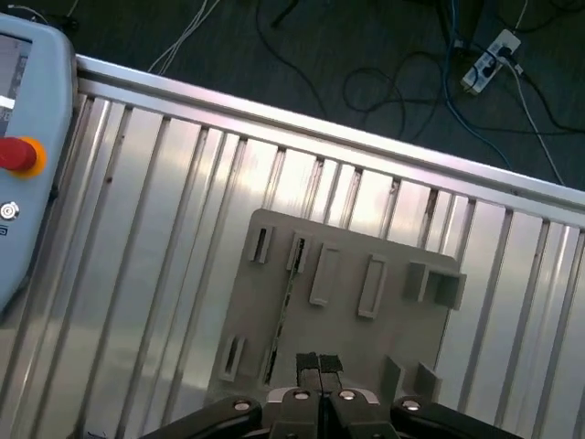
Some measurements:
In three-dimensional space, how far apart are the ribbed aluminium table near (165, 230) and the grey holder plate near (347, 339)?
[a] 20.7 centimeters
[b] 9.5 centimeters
a
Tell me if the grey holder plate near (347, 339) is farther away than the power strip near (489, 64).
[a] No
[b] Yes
a
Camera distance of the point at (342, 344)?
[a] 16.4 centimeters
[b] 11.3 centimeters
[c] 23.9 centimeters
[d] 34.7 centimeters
d
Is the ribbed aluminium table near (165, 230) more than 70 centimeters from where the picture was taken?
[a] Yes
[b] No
b
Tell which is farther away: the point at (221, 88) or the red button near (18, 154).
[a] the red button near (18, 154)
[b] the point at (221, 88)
b
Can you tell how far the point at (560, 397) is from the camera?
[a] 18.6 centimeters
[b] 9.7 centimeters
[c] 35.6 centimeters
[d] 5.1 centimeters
c
